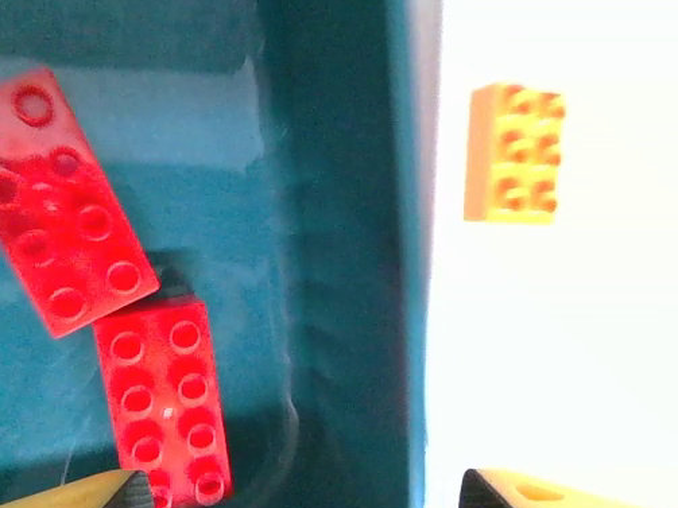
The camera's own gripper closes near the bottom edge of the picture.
In the pointing direction, the distance still to close between the jaws and the red oblong brick at pixel (42, 200) is six centimetres.
To reach the dark teal bowl at pixel (359, 247), the hand has to go right.
The red oblong brick at pixel (42, 200) is positioned to the gripper's left.
The along-axis distance from the fingertips to the dark teal bowl at pixel (359, 247) works out to six centimetres.
